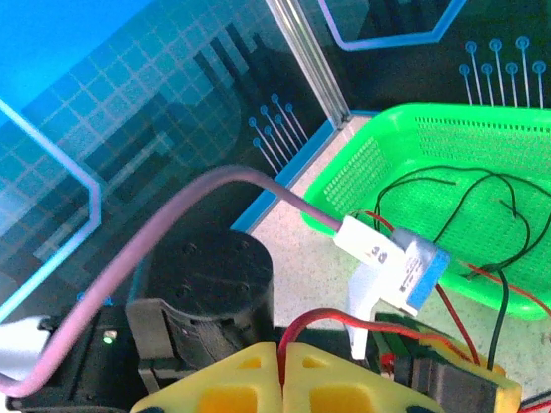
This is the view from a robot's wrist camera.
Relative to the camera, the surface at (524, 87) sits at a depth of 586 mm.
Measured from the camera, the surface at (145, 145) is 692 mm away.
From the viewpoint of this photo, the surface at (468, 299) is 464 mm away.
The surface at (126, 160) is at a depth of 678 mm.
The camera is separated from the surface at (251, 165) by 834 mm.
